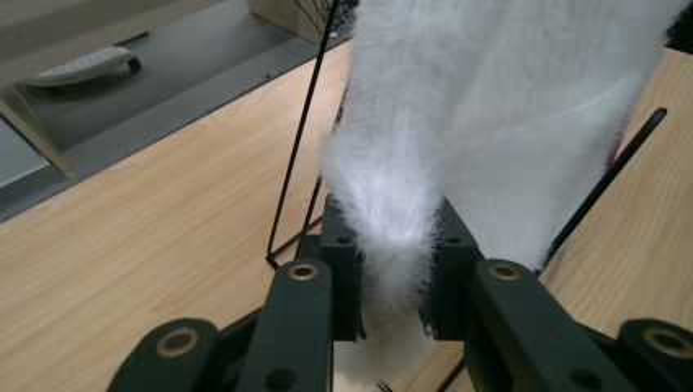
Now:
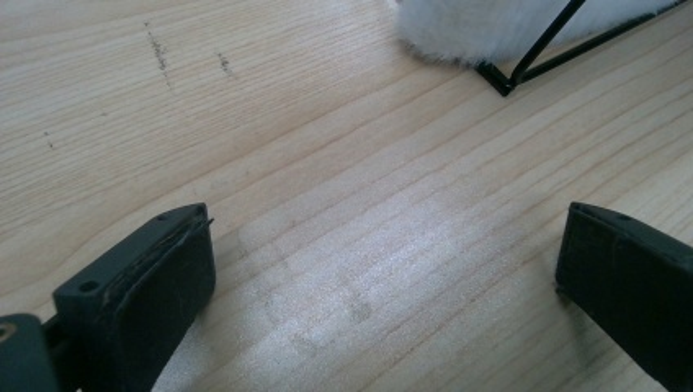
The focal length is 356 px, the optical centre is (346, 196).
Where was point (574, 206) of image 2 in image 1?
on the gripper
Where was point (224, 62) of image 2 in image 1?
out of view
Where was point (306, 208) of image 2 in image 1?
out of view
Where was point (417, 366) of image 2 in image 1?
out of view
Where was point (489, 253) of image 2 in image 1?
out of view
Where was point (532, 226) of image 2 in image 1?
out of view
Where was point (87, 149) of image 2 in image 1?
out of view
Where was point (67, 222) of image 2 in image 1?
out of view
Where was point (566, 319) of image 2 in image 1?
out of view
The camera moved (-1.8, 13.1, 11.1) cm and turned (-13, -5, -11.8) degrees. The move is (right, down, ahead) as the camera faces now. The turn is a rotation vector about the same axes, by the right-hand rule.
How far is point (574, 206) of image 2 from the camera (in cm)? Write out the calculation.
In image 1: it moves with the camera, so can't triangulate
Depth by eye: about 8.1 cm
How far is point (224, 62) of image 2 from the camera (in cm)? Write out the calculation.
In image 1: out of view, so can't triangulate
Depth by eye: about 13.5 cm
